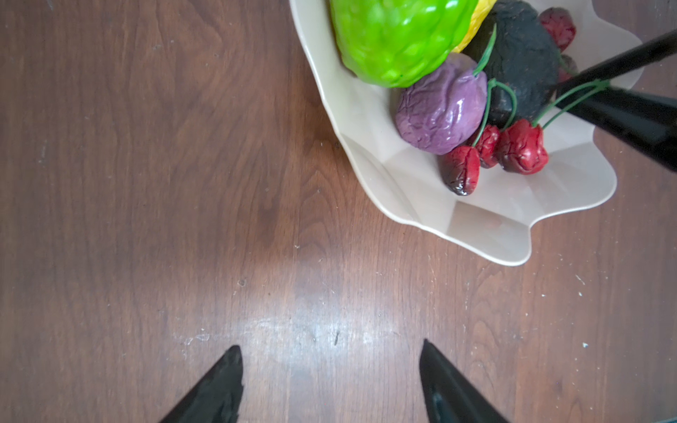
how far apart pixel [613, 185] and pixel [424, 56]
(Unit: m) ~0.160 m.
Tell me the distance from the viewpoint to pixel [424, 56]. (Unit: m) ~0.122 m.
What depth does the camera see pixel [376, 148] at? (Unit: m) ~0.166 m.
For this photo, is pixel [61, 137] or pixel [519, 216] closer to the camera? Pixel [61, 137].
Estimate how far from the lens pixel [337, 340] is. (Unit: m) ~0.184 m.
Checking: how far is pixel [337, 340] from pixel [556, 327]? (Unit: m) ~0.242 m.
